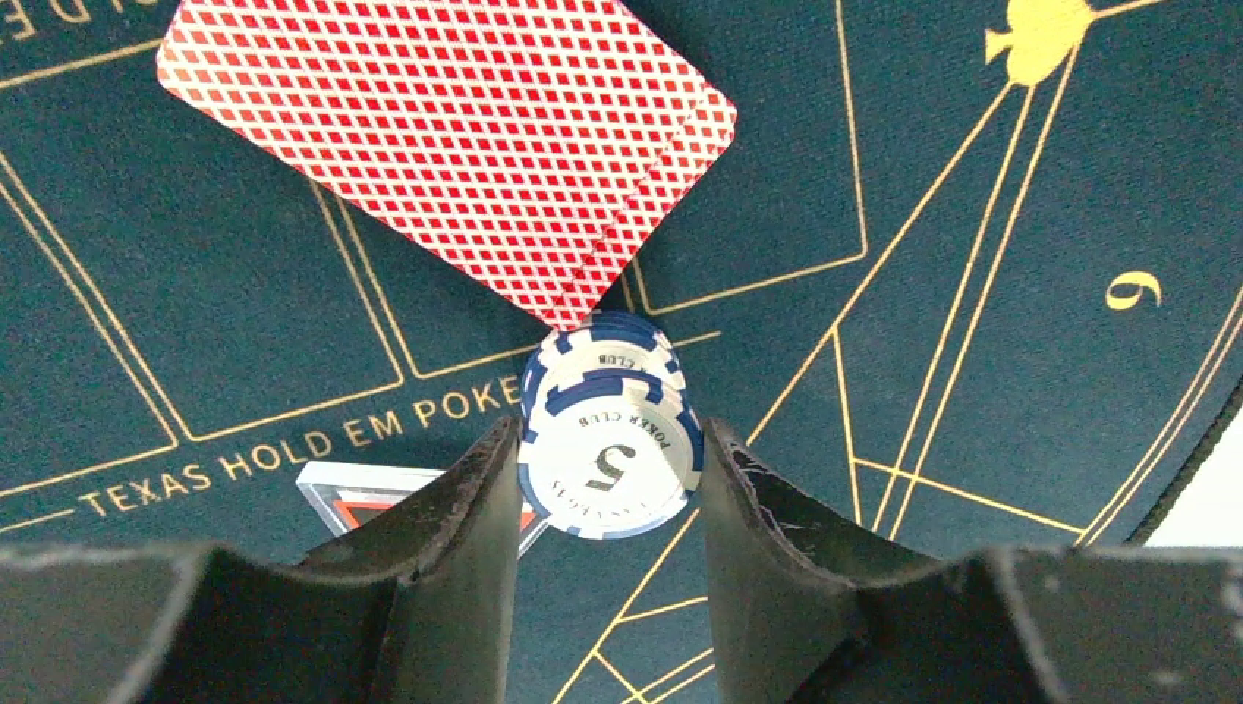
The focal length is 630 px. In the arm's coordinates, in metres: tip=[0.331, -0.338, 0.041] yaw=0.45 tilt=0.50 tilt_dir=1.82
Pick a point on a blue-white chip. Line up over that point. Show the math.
Blue-white chip: pixel (610, 453)
Where the gripper would land: (615, 428)
Offset right in the picture ≈ -0.003 m
Offset up in the picture ≈ 0.003 m
Picture right, in the arm's axes = (cos(yaw), sin(yaw)) = (cos(0.45), sin(0.45)) = (0.900, 0.435)
Picture up, in the arm's axes = (-sin(yaw), cos(yaw)) = (-0.435, 0.900)
Move = offset right × picture right + offset up × picture up = -0.003 × (0.900, 0.435) + 0.003 × (-0.435, 0.900) = (-0.004, 0.001) m
Goal = tip + move = (0.331, -0.338) + (-0.004, 0.001) = (0.327, -0.337) m
Length of the move = √((-0.004)² + 0.001²) = 0.004 m
Already lined up (within 0.02 m)? 0.004 < 0.02, so yes
